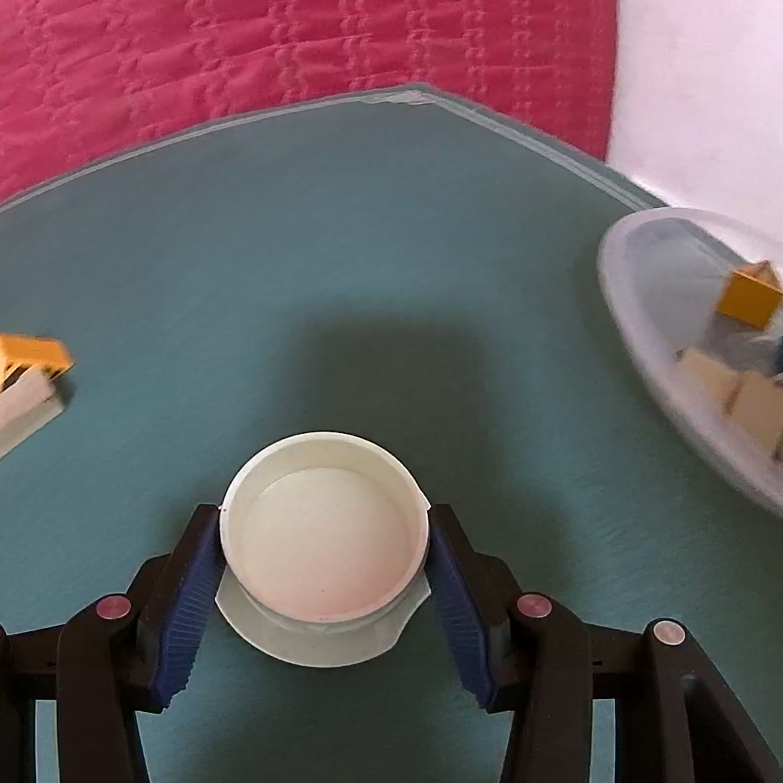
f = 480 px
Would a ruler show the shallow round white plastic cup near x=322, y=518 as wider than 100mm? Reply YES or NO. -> NO
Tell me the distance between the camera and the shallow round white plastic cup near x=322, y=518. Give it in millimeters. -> 113mm
